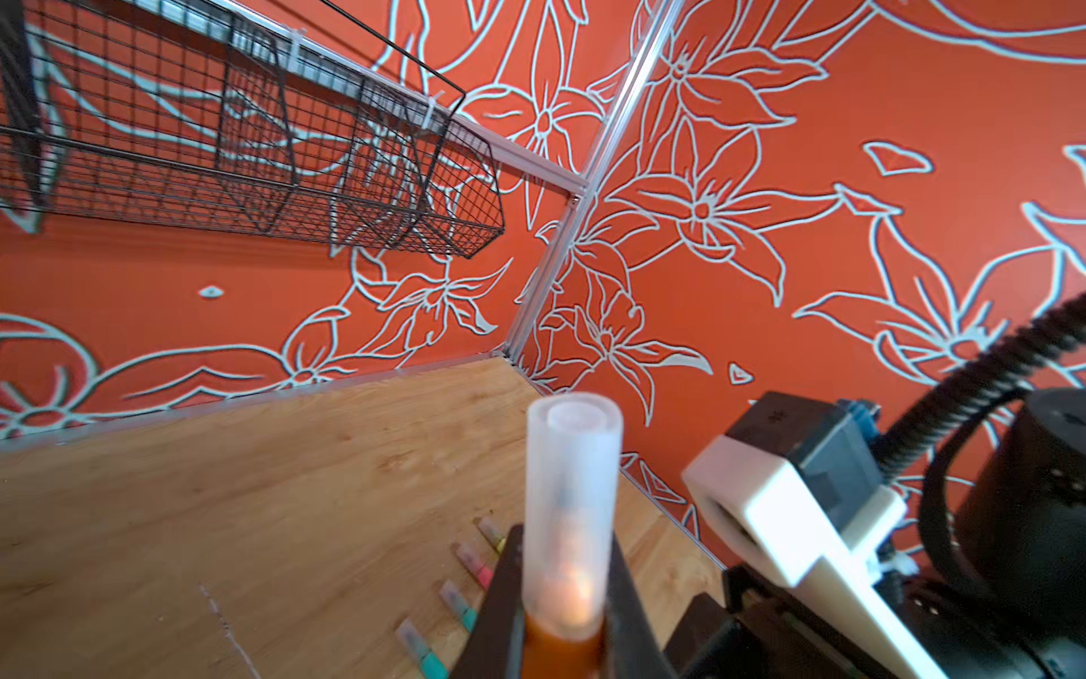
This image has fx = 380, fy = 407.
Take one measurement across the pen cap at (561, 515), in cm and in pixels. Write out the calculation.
Physical size ≈ 1.6 cm
Edges: (525, 514), (612, 518)
Size in pixels = √((612 - 525)² + (518 - 514)²) = 87 px
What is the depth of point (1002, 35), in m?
0.476
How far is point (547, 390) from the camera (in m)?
0.912
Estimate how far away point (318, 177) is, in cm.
43.3
